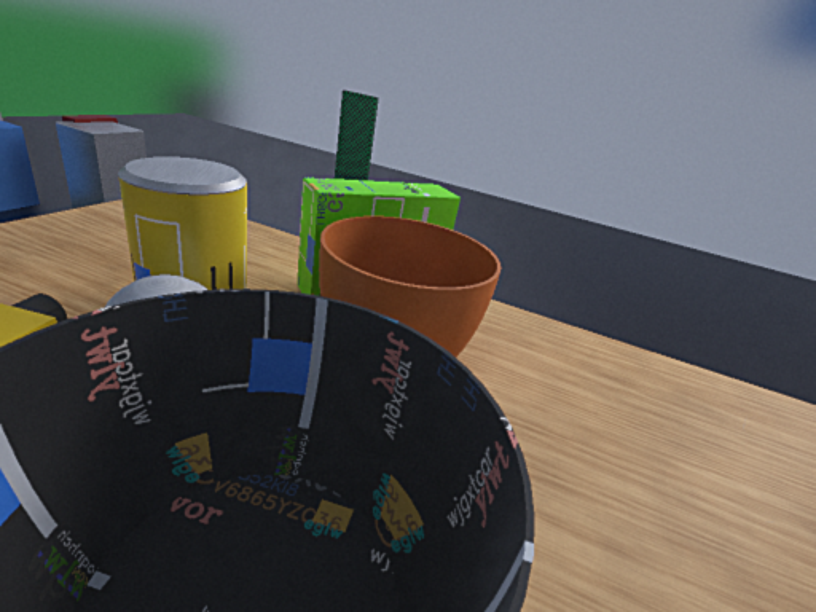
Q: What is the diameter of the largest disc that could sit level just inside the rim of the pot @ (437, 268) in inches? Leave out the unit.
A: 4.8
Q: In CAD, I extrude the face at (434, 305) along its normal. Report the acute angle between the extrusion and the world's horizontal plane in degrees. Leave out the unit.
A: 1
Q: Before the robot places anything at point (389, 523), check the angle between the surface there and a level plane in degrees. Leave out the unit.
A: 59
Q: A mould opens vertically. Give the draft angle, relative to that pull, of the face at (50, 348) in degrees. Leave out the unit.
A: 0
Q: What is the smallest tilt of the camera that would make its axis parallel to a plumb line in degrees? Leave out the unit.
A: 62
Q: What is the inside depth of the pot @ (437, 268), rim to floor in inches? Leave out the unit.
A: 3.2
